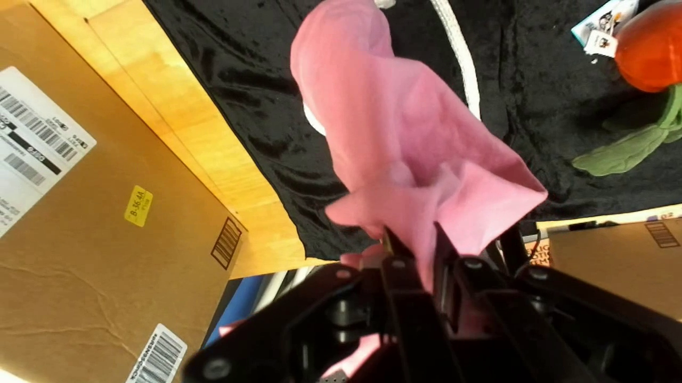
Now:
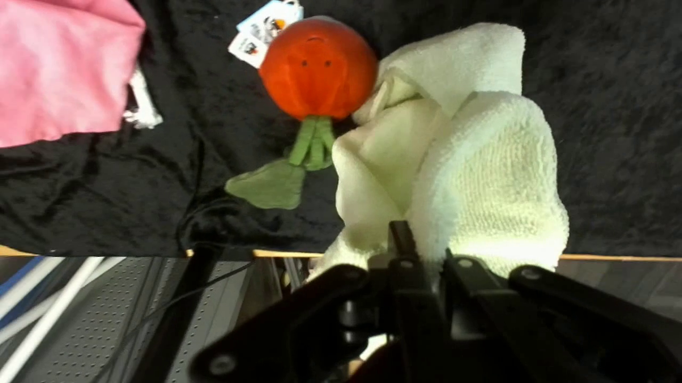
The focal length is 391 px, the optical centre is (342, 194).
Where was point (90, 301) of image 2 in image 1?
hidden
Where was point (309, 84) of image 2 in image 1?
out of view
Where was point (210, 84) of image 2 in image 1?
[534, 83]
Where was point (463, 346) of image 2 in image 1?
on the gripper
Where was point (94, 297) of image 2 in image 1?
hidden
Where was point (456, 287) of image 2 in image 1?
on the gripper
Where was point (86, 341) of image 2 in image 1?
hidden
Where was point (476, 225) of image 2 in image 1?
out of view
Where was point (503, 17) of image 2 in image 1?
out of view
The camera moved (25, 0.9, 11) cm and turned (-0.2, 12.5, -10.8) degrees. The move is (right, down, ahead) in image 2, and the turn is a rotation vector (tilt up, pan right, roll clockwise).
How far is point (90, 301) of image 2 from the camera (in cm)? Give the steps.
In image 1: hidden, so can't triangulate
Depth ≈ 130.3 cm
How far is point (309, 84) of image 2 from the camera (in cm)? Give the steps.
In image 1: out of view, so can't triangulate
Depth ≈ 27.0 cm
